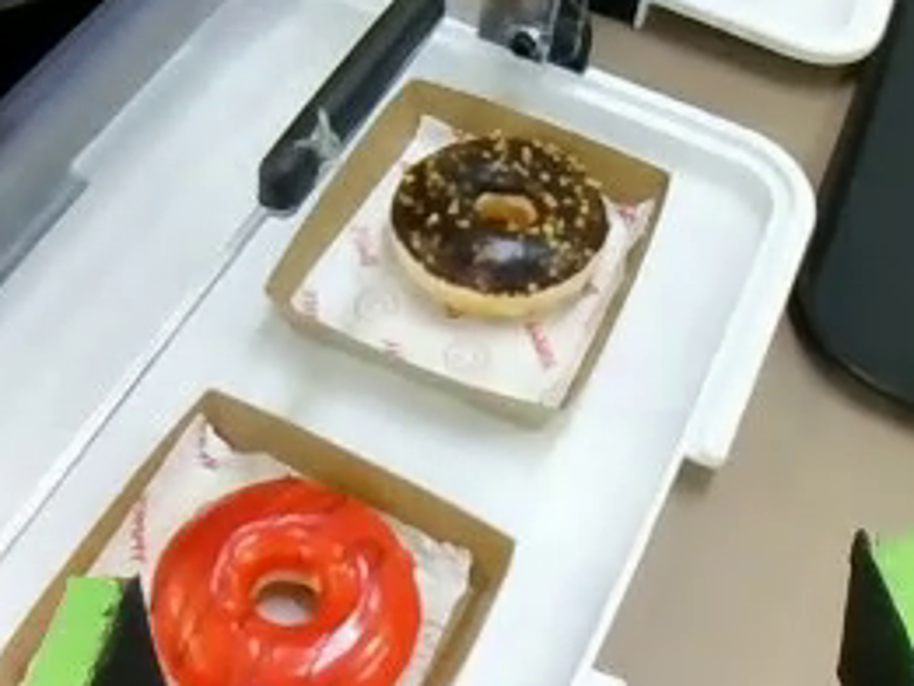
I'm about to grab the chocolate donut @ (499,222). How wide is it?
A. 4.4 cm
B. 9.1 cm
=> B
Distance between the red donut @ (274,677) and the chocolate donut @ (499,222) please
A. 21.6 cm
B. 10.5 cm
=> A
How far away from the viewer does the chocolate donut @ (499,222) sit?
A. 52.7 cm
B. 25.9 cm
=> A
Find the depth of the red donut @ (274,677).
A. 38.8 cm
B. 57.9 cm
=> A
